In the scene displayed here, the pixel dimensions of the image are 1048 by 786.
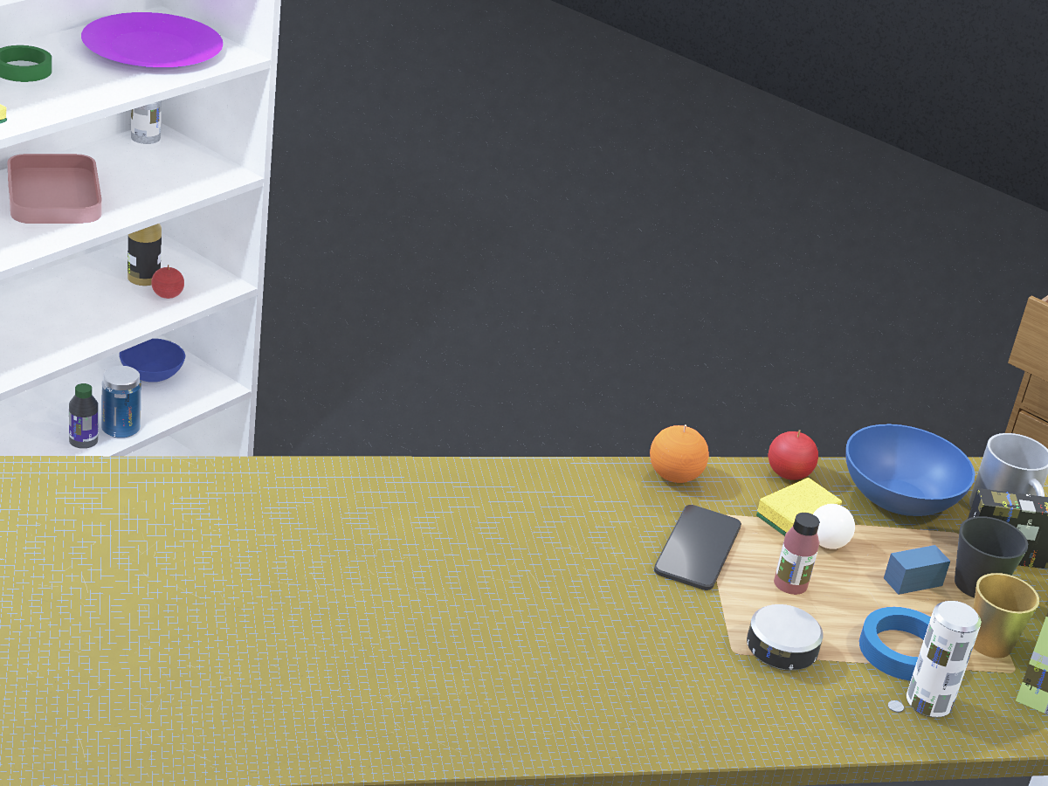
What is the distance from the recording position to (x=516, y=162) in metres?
5.17

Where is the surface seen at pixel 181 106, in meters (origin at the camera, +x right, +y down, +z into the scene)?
(-0.635, -0.530, 3.416)

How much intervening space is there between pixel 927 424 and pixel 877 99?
1637 millimetres

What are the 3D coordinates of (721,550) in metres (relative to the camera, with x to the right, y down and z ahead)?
(0.246, 0.196, 2.294)

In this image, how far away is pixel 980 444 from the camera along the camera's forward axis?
422.8cm

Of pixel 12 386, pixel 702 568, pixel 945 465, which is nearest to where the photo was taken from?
pixel 702 568

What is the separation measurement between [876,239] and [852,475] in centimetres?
274.2

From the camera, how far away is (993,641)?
7.158 feet

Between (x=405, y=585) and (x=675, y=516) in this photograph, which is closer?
(x=405, y=585)

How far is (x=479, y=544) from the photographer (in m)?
2.25

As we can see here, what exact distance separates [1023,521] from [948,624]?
0.36m

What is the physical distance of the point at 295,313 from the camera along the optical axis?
432.0 cm

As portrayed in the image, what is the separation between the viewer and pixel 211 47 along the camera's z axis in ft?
10.45

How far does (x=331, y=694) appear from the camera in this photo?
199.7cm

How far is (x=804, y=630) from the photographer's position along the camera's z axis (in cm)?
214.0

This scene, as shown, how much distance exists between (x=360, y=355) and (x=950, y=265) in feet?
5.68

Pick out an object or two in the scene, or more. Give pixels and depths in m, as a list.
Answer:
- sponge (792, 503): 2.366 m
- cup (1002, 612): 2.150 m

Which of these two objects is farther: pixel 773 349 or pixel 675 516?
pixel 773 349
